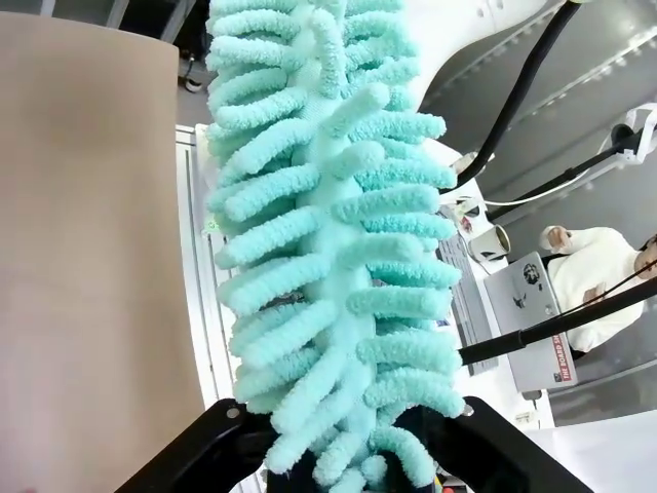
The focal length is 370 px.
What's farther from the viewpoint: the point at (x=258, y=113) or the point at (x=76, y=337)? Use a full sentence.
Out of the point at (x=258, y=113) and the point at (x=76, y=337), the one further from the camera is the point at (x=76, y=337).
Find the depth of the point at (x=31, y=289). Roughly is fine. Use a full sentence.
The camera is separated from the point at (x=31, y=289) by 296 millimeters.
So how far away from us is the point at (x=364, y=318) in this picture? Roughly is fine. Use a full sentence.
The distance from the camera to the point at (x=364, y=318) comes out to 99 millimeters.
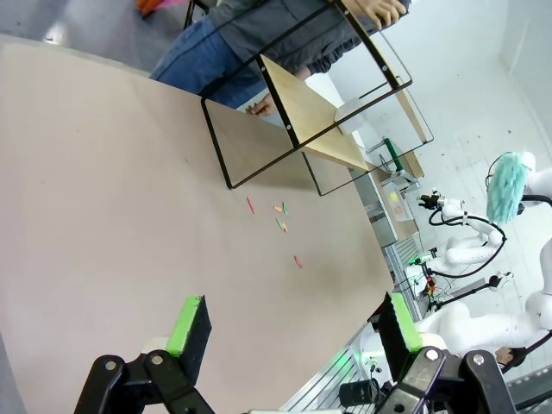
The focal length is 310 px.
What's farther from the viewpoint: the point at (x=422, y=166) or the point at (x=208, y=223)? Use a full sentence.
Out of the point at (x=422, y=166) and the point at (x=208, y=223), the one further from the camera is the point at (x=422, y=166).
Find the depth of the point at (x=453, y=383). Roughly is fine. Use a full sentence.
The camera is separated from the point at (x=453, y=383) by 83 millimeters.
So how far away from us is the point at (x=22, y=268) in this picture? Roughly is fine. Use a full sentence.
The distance from the camera to the point at (x=22, y=268) comes out to 235 millimeters.
